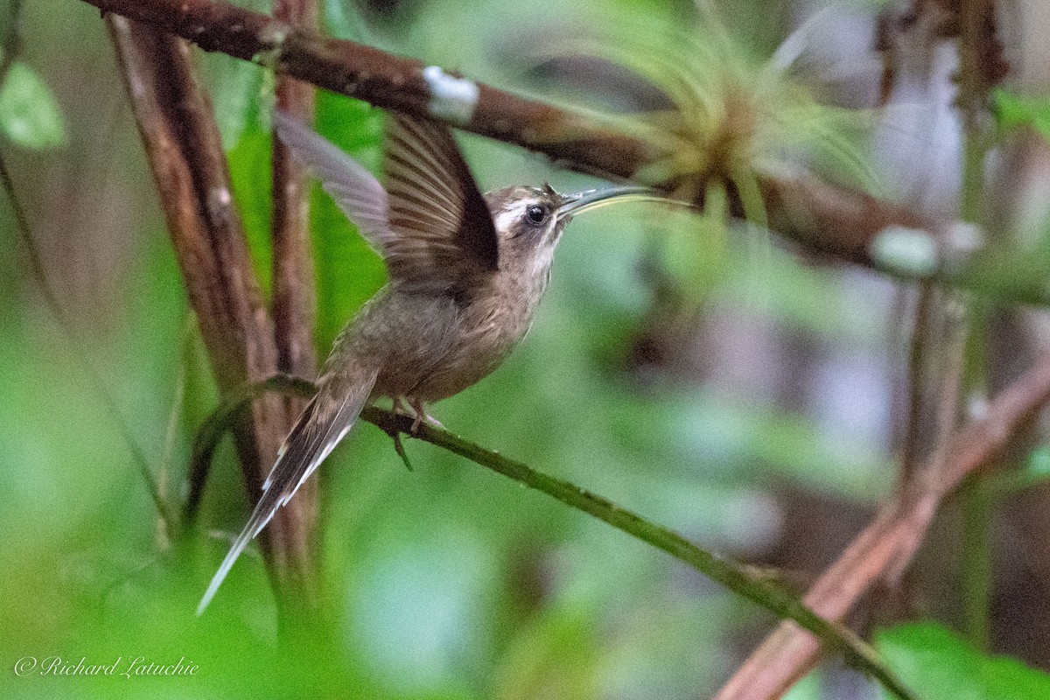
Work out how far the hummingbird is from the camera's viewpoint. Measure in inches. Format: JSON
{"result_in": 16.2}
